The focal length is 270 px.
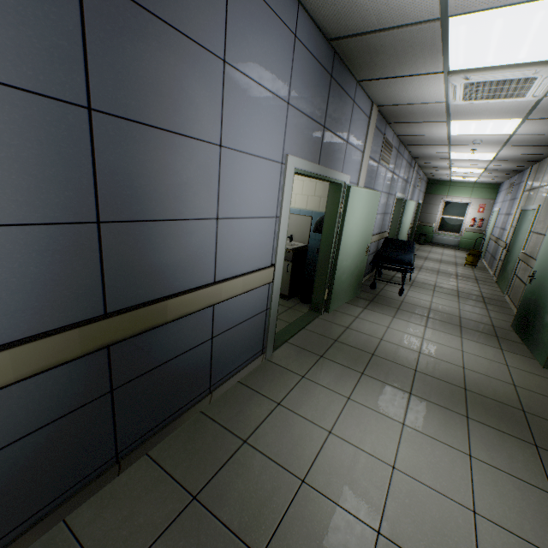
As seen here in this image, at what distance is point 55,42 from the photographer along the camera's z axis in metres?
1.04

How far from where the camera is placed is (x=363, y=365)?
326 cm

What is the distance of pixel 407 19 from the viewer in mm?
2213

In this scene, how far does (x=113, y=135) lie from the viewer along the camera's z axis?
50.6 inches

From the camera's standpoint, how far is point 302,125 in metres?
2.67

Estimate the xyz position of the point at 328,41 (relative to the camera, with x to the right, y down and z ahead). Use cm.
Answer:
(53, -227, 267)

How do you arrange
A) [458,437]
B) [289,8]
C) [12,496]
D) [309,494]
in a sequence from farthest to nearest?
1. [458,437]
2. [289,8]
3. [309,494]
4. [12,496]

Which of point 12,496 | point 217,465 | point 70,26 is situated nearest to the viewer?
point 70,26

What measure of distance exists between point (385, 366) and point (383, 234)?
4.71 metres

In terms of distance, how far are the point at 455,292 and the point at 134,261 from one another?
23.9ft

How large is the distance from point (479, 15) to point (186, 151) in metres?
2.46

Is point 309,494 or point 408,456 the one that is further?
point 408,456

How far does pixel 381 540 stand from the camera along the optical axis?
158 cm

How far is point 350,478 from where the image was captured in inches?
75.4

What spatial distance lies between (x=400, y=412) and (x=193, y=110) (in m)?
2.97

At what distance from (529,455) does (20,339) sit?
11.7ft

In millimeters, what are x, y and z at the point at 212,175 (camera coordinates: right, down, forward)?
(-415, -670, 1856)

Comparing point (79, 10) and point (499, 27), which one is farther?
point (499, 27)

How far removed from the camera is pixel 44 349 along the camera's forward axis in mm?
1212

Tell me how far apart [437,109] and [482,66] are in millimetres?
1408

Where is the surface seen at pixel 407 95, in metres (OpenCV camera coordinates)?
(1.81, -2.43, 3.73)

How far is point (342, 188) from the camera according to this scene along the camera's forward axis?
157 inches
